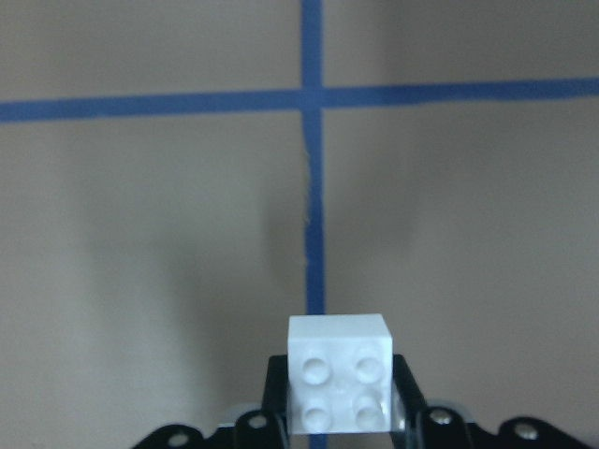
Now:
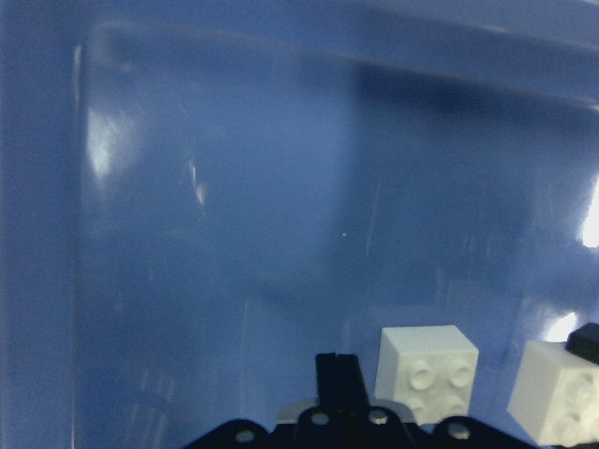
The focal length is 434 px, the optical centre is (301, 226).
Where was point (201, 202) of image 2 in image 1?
out of view
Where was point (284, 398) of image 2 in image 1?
out of view
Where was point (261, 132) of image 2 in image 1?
out of view
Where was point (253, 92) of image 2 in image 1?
out of view
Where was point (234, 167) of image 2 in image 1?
out of view
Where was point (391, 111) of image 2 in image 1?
out of view
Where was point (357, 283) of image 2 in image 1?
out of view
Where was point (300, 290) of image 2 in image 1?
out of view
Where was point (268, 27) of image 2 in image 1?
out of view
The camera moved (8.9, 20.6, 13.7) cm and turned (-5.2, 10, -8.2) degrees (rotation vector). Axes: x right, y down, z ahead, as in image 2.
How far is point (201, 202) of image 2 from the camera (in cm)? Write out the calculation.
In image 1: out of view, so can't triangulate
Estimated depth ~ 15.1 cm
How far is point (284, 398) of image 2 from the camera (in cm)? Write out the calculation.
In image 1: out of view, so can't triangulate
Estimated depth ~ 17.9 cm
